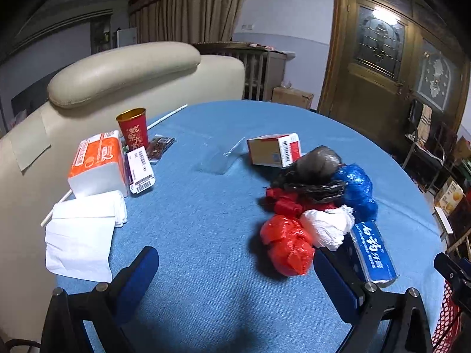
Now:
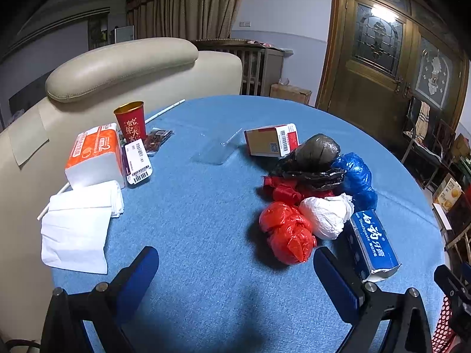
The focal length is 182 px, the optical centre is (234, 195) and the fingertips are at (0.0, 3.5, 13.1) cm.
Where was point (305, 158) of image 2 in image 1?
[306, 171]
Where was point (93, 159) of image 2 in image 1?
[96, 169]
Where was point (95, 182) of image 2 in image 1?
[98, 191]
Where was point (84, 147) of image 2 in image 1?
[87, 156]
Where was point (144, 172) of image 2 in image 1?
[147, 181]
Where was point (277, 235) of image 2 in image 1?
[277, 249]
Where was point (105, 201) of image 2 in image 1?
[108, 211]
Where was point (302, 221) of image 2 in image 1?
[302, 234]
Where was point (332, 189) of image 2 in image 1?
[333, 201]
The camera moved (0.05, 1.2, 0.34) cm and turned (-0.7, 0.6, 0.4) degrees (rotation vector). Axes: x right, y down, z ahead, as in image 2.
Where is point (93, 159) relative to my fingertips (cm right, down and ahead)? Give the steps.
Same point in image 1: (96, 169)
Lens distortion: too large to triangulate
Depth ≈ 19.6 cm
Right of the camera ≈ -19.7 cm
Down from the camera ≈ -5.1 cm
Offset = (right, down, depth) - fingertips = (-19.7, -5.1, 19.6) - (0.0, 3.5, 13.1) = (-19.7, -8.6, 6.5) cm
Would closing now pinch that exact spot? no
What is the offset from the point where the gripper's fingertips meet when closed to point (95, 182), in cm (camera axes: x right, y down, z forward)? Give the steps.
Same point in image 1: (98, 191)
Lens distortion: too large to triangulate
Depth ≈ 21.6 cm
Right of the camera ≈ -20.9 cm
Down from the camera ≈ -2.0 cm
Offset = (right, down, depth) - fingertips = (-20.9, -2.0, 21.6) - (0.0, 3.5, 13.1) = (-20.9, -5.5, 8.5) cm
Would closing now pinch that exact spot? no
